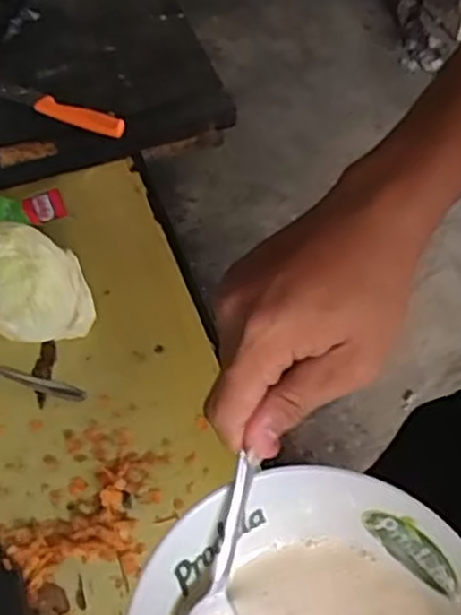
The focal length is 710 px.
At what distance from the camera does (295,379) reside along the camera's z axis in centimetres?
32.7

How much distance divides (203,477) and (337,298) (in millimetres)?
374

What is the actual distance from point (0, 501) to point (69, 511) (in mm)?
64

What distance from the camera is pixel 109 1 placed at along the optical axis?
1092 mm

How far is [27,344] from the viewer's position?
2.327ft

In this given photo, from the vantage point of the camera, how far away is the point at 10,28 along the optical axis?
39.99 inches

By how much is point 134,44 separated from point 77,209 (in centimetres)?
34.7

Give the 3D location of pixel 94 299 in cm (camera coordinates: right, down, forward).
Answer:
(-14.6, -0.9, 75.3)

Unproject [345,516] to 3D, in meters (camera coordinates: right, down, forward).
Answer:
(0.053, 0.097, 0.352)

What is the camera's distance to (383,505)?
0.34 m

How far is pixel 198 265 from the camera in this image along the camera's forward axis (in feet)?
6.12

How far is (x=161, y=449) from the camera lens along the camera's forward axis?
65.9cm

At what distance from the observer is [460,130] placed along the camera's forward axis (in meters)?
0.34

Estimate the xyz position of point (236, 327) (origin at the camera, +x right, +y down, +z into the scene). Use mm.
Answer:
(2, 8, 316)

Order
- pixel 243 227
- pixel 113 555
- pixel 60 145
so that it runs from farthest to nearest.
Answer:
pixel 243 227 > pixel 60 145 > pixel 113 555

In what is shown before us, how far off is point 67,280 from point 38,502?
0.680 feet

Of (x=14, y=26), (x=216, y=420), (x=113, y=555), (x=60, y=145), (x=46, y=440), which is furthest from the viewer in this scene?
(x=14, y=26)

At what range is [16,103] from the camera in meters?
0.91

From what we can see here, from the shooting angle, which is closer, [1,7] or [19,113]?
[19,113]

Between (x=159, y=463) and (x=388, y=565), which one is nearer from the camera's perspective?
(x=388, y=565)

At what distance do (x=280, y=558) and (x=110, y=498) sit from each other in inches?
11.64

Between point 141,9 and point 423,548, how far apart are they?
0.98m

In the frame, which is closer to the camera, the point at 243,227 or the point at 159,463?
the point at 159,463
